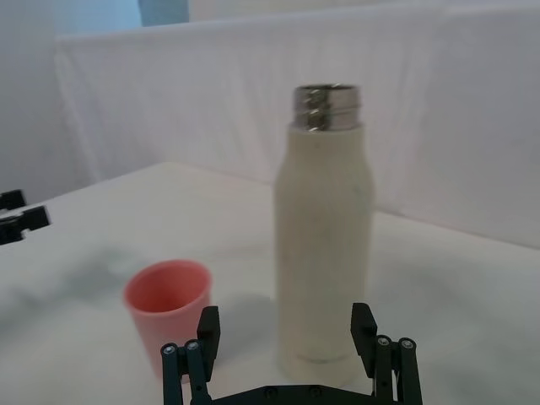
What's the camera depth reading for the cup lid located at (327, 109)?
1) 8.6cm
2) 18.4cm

2

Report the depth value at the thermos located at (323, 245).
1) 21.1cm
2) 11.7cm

1

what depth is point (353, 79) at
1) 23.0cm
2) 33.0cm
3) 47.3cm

3

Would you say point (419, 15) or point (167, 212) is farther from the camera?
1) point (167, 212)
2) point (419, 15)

1

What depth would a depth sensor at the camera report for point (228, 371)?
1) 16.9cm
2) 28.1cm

2

